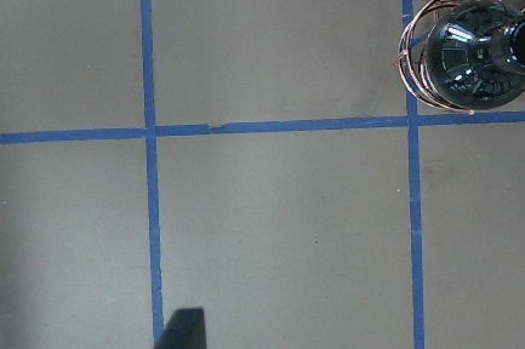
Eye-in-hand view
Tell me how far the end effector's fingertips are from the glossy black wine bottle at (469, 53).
The glossy black wine bottle at (469, 53) lies roughly 211 mm from the fingertips.
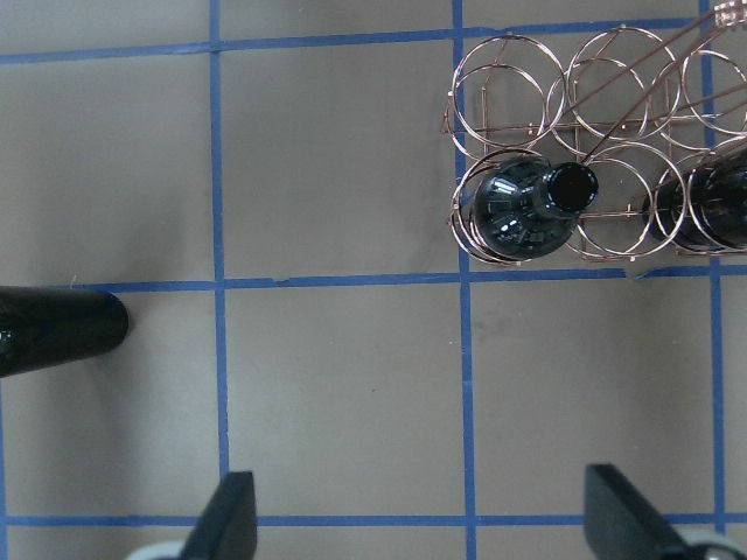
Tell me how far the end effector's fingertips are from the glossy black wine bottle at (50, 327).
The glossy black wine bottle at (50, 327) lies roughly 387 mm from the fingertips.
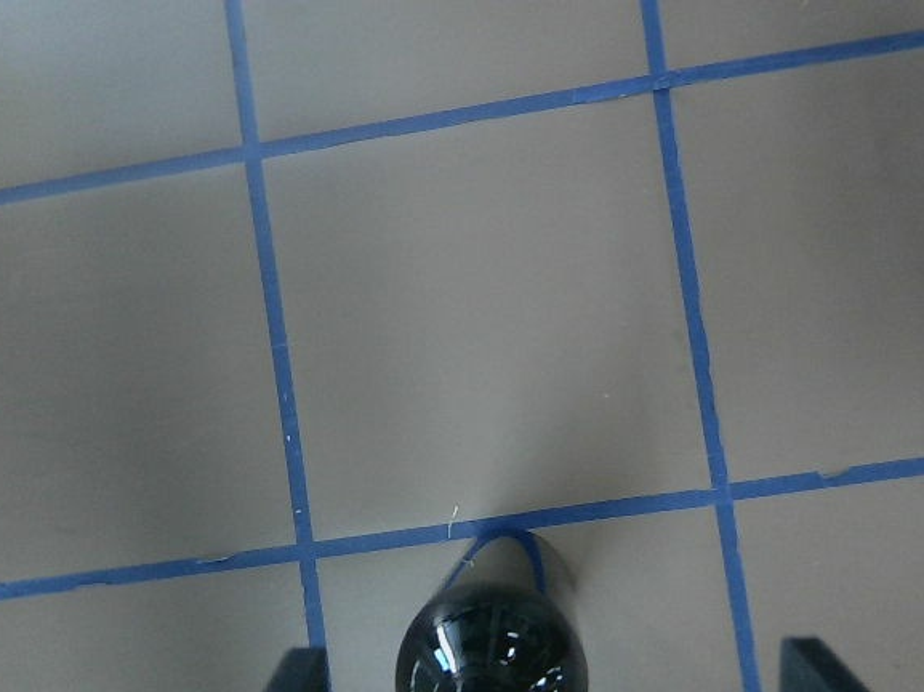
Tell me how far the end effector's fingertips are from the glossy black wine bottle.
The glossy black wine bottle lies roughly 105 mm from the fingertips.
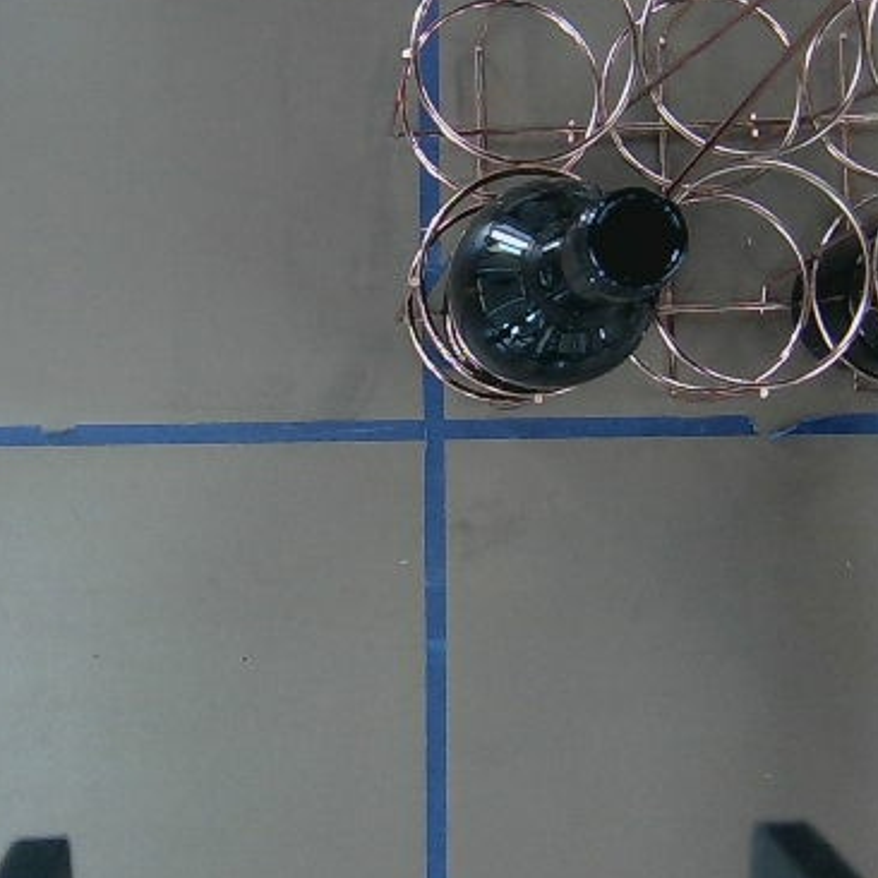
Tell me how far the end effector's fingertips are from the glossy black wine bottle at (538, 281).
The glossy black wine bottle at (538, 281) lies roughly 225 mm from the fingertips.
